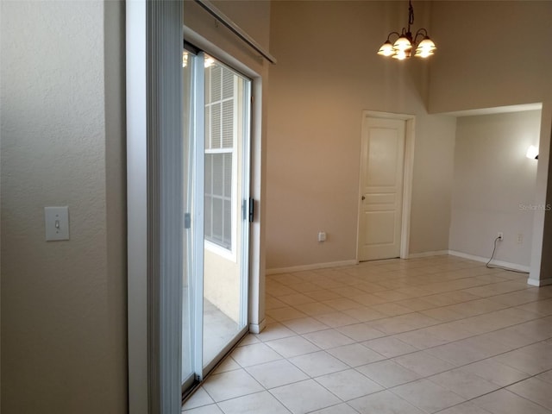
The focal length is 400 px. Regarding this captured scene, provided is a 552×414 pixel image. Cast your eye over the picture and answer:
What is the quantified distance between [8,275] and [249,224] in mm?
1855

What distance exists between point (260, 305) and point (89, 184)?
204 centimetres

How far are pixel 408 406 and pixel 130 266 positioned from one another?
171 centimetres

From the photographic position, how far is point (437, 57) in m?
5.75

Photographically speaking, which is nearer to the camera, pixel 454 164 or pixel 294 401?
pixel 294 401

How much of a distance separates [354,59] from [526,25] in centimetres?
199

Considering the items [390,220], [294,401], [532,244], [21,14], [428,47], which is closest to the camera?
[21,14]

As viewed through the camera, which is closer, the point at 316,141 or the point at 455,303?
the point at 455,303

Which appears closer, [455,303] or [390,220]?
[455,303]

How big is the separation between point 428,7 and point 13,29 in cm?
587

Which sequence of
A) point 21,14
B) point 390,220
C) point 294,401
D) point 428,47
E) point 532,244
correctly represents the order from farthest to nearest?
point 390,220
point 532,244
point 428,47
point 294,401
point 21,14

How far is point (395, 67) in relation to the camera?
556 centimetres

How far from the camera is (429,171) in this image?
19.7 feet

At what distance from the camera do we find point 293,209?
16.4ft

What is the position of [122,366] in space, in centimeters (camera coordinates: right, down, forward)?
(-59, 62, 156)

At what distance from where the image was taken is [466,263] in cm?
577

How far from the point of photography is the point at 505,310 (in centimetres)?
383

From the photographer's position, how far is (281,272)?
16.4ft

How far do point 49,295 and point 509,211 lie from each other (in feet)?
18.7

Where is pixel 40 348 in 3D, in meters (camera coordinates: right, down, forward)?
(-0.82, 0.49, 1.41)

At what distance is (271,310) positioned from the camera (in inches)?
147

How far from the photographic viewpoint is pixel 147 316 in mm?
1556

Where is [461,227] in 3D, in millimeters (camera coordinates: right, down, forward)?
(2834, 309, 6156)
